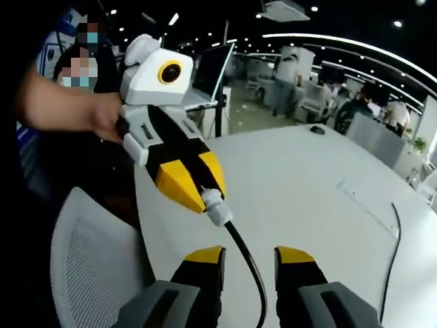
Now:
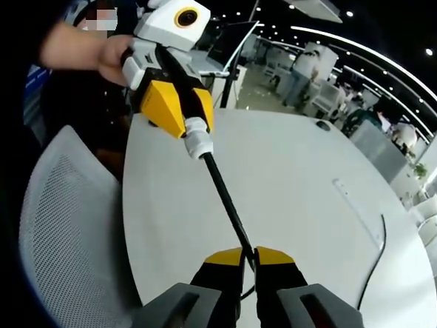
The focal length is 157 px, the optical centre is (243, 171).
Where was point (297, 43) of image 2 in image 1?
[272, 50]
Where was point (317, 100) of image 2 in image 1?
[305, 103]
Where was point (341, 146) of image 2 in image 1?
[339, 147]
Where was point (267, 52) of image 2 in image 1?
[246, 66]
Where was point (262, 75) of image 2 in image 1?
[246, 90]
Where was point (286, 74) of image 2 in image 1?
[269, 84]
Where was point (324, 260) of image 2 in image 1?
[345, 262]
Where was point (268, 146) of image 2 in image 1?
[270, 166]
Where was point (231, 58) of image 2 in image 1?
[216, 87]
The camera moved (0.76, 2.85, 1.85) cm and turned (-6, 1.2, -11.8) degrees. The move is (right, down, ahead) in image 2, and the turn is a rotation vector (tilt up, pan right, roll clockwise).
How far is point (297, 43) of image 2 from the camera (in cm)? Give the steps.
Match in image 1: (272, 50)
Lens distortion: too large to triangulate
Depth ≈ 362.3 cm
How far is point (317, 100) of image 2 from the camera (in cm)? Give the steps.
Match in image 1: (305, 103)
Lens distortion: too large to triangulate
Depth ≈ 246.6 cm
